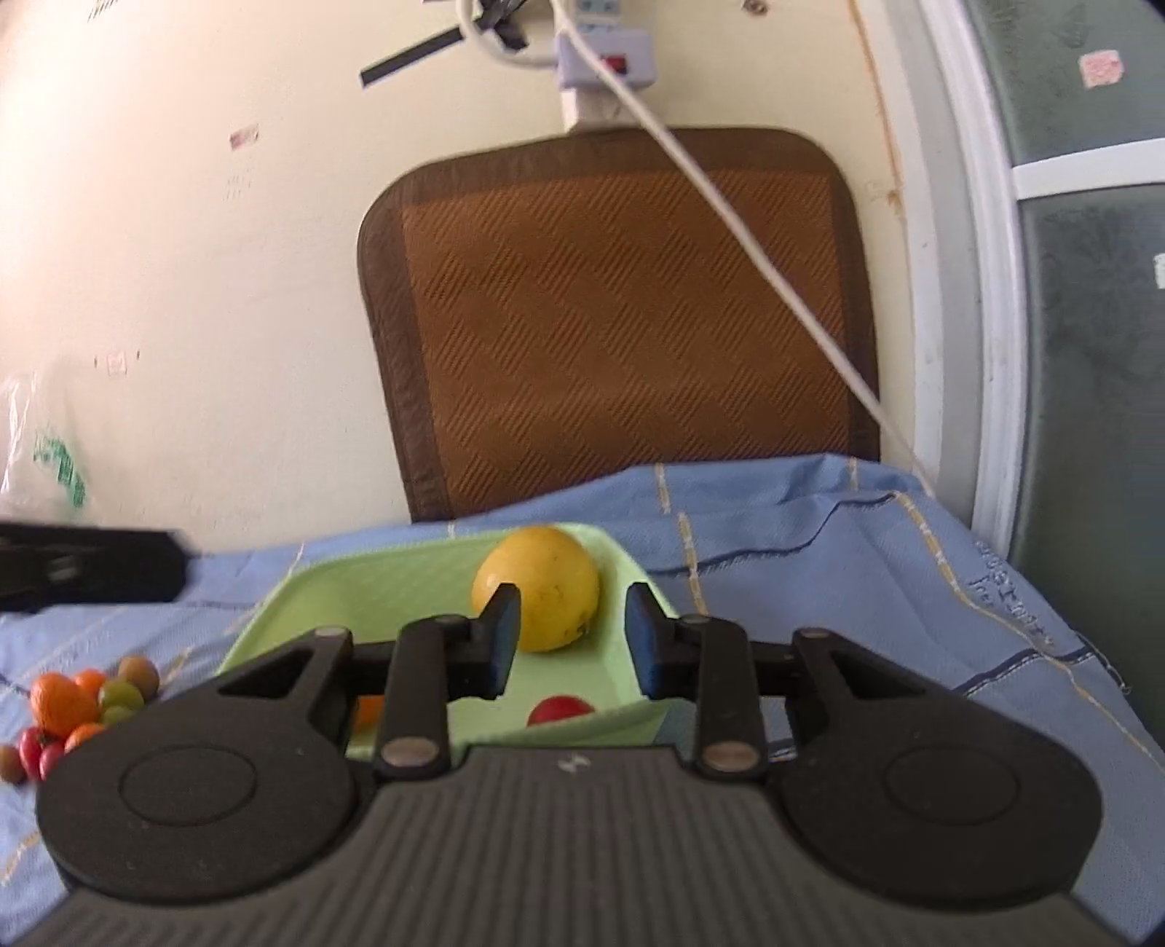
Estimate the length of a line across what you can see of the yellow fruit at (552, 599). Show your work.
True size: about 5.8 cm
Edge pixels: (494, 546), (587, 631)
Size in pixels = sqrt((587 - 494)^2 + (631 - 546)^2) = 126 px
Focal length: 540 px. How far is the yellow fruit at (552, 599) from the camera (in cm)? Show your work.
Depth = focal length * true size / size in pixels = 540 * 5.8 / 126 = 24.9 cm
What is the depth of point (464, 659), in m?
0.09
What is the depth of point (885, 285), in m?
0.37
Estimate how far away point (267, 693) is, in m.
0.07
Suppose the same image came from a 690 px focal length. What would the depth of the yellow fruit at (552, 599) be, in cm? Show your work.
Depth = focal length * true size / size in pixels = 690 * 5.8 / 126 = 31.8 cm
